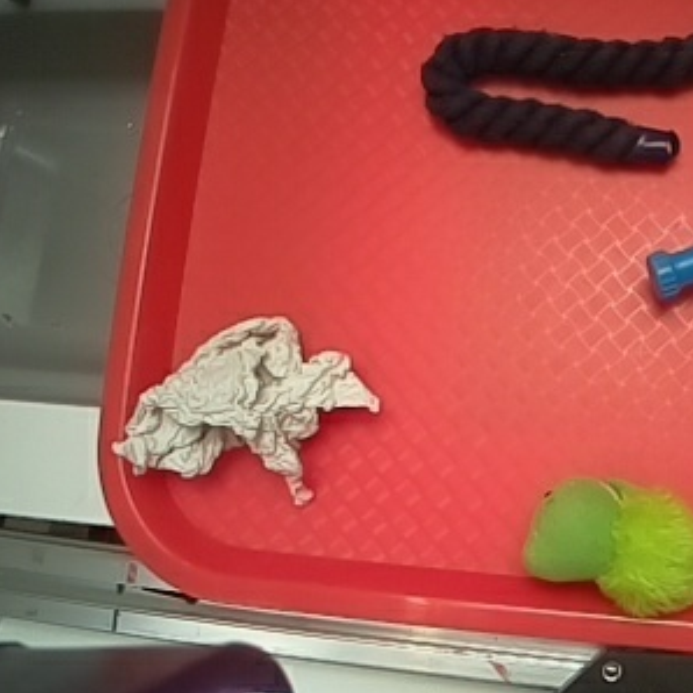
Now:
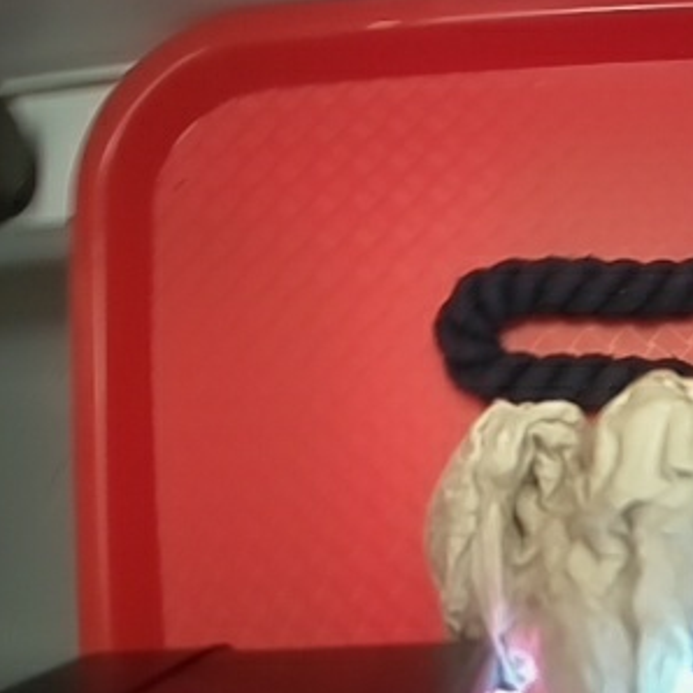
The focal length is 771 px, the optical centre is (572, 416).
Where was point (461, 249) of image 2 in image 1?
[453, 25]
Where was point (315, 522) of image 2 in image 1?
[312, 208]
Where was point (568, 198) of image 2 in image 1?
out of view
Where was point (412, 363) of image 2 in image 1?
[404, 103]
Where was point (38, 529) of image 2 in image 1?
[104, 211]
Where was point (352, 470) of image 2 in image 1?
[346, 174]
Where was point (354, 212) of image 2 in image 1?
out of view
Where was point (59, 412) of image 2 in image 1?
[137, 127]
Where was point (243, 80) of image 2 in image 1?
out of view
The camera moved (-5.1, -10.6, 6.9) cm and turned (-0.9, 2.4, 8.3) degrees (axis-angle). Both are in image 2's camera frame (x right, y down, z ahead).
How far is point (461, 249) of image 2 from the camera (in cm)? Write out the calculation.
In image 1: (453, 25)
Lens distortion: too large to triangulate
Depth by eye ≈ 24.3 cm
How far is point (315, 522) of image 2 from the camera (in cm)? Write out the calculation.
In image 1: (312, 208)
Lens distortion: small
Without the rotation = (312, 208) rotated by (0.9, -2.4, -8.3) degrees = (246, 234)
Shift in y = 234 - 522 = -288 px
Pixels from centre = 234 - 416 = -182 px
Depth = (focal length · move down - pixels from centre · move ahead) / shift = (771 · (-10.6) - (-182) · 6.9) / (-288) = (-8172.6 - (-1255.8)) / (-288) = -6916.8 / (-288) = 24.0 cm
